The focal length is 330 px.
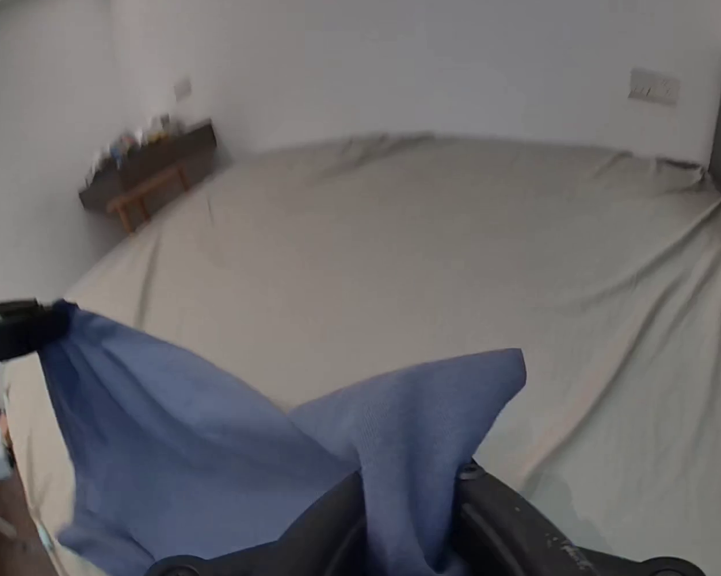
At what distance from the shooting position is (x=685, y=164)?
674mm

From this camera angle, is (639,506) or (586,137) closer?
(639,506)

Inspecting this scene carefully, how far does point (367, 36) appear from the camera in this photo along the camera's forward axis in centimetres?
100.0

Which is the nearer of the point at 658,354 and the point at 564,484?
the point at 564,484

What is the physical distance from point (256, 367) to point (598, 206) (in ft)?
2.281

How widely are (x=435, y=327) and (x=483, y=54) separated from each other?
1005 mm

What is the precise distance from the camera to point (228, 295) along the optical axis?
1.844 ft

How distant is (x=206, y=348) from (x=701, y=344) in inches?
27.16

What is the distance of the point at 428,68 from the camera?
3.226ft

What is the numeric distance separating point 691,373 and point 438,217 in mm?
505

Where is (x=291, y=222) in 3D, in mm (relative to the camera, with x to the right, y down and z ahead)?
(-162, -149, 741)

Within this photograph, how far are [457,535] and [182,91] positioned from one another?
2214 mm

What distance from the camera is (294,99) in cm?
130.3

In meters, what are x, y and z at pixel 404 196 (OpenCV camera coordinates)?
(0.095, -0.211, 0.726)

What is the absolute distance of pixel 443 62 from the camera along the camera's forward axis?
94.5 cm

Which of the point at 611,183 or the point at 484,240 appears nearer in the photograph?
the point at 484,240

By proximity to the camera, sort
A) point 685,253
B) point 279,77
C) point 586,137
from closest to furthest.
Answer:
point 685,253 < point 586,137 < point 279,77

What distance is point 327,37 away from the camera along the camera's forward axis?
1.063 metres

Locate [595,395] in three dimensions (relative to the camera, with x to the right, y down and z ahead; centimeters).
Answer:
(23.3, 11.0, 25.7)

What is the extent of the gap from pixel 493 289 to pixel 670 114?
1010 mm

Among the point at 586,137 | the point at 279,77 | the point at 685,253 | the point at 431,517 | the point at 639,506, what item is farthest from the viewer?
the point at 279,77

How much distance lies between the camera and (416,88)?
3.452ft

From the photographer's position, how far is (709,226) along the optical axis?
40.0 centimetres
